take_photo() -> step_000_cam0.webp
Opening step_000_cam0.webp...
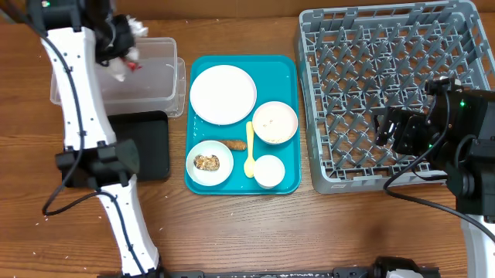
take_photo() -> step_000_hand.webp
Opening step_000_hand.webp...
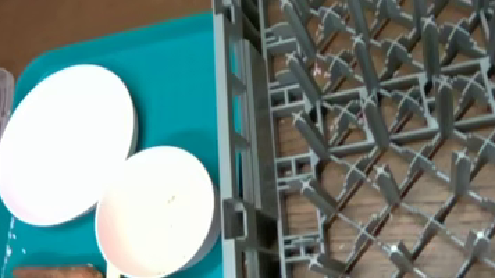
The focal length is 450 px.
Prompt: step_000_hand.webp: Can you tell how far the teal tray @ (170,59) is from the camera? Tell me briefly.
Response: Estimated at 52.8cm.

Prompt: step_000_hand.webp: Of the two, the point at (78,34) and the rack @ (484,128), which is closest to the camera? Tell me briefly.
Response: The rack @ (484,128), by the look of it.

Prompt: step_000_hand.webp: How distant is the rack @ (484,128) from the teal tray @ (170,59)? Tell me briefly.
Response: Somewhere around 34.0cm.

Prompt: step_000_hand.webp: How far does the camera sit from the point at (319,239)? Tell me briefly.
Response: 36.6cm or so.

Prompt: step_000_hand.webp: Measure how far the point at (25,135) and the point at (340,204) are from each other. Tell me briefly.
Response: Around 39.0cm.

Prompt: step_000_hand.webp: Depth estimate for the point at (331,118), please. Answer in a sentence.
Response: The depth is 41.4cm.

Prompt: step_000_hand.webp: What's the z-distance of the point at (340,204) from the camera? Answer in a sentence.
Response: It's about 37.7cm away.

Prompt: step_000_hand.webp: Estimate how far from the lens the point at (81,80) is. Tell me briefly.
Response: Looks like 55.2cm.

